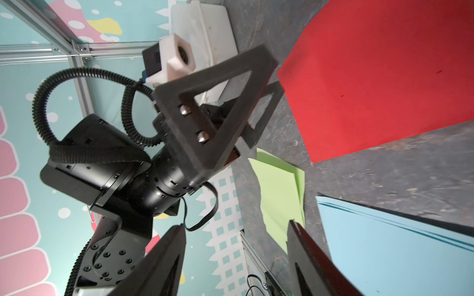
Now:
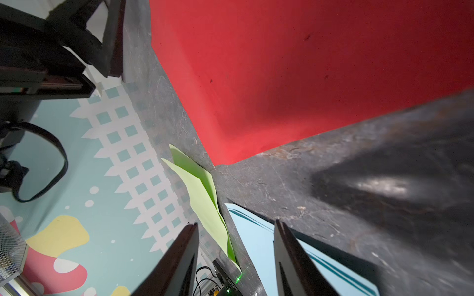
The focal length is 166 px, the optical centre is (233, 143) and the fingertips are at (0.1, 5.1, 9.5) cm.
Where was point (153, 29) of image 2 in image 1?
[287, 62]
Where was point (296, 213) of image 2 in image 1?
[405, 195]
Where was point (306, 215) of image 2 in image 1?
[416, 196]
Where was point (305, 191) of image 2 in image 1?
[419, 174]
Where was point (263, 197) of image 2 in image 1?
[368, 186]
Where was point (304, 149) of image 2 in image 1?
[424, 140]
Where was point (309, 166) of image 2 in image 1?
[427, 153]
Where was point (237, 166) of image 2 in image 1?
[343, 161]
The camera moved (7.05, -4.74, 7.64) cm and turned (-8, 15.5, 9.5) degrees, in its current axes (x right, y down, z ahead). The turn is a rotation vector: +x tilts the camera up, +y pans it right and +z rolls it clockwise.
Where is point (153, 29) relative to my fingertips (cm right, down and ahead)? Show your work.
Match in image 1: (287, 62)
Lens distortion: small
Without the rotation = (287, 62) rotated by (8, -15.5, -9.5) degrees = (226, 30)
Shift in x = 226 − 153 = 73 px
Pixels from centre = 226 − 233 = -7 px
Depth = (focal length × move right − pixels from centre × move ahead) ÷ shift = (166 × 7.05 − (-7) × 7.64) ÷ 73 = (1170.3 − (-53.48)) ÷ 73 = 1223.78 ÷ 73 = 16.8 cm
Right of the camera ≈ -8.0 cm
Down from the camera ≈ -10.8 cm
Offset = (right, down, depth) − fingertips = (-8.0, -10.8, 16.8) − (0.1, 5.1, 9.5) = (-8.1, -15.9, 7.3) cm
Is that point where the fingertips would close? no
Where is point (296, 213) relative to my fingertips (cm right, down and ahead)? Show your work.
Match in image 1: (405, 195)
Lens distortion: small
Without the rotation = (405, 195) rotated by (8, -15.5, -9.5) degrees = (332, 143)
Shift in y = 143 − 213 = -70 px
Pixels from centre = 143 − 143 = 0 px
Depth = (focal length × move down − pixels from centre × move ahead) ÷ shift = (166 × (-4.74) − 0 × 7.64) ÷ (-70) = (-786.84 − 0) ÷ (-70) = -786.84 ÷ (-70) = 11.2 cm
Right of the camera ≈ 4.3 cm
Down from the camera ≈ 4.4 cm
Offset = (right, down, depth) − fingertips = (4.3, 4.4, 11.2) − (0.1, 5.1, 9.5) = (4.2, -0.7, 1.7) cm
Is that point where the fingertips would close? no
